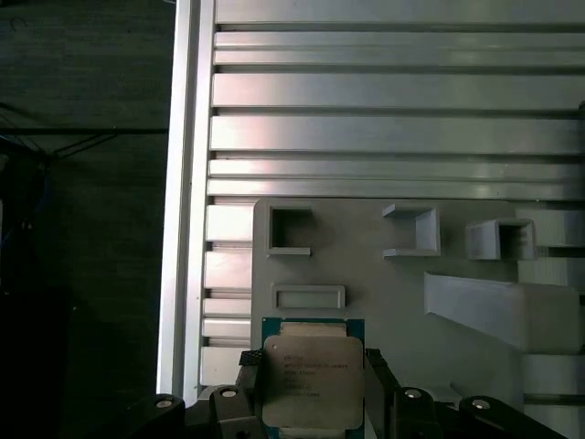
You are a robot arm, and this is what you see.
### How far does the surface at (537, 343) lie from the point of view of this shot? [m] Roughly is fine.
0.15 m.

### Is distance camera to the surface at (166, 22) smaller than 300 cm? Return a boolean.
True

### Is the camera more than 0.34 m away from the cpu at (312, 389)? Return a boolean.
False

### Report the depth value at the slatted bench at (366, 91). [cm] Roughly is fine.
32 cm.

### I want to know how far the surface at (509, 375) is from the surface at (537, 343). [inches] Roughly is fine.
7 in.

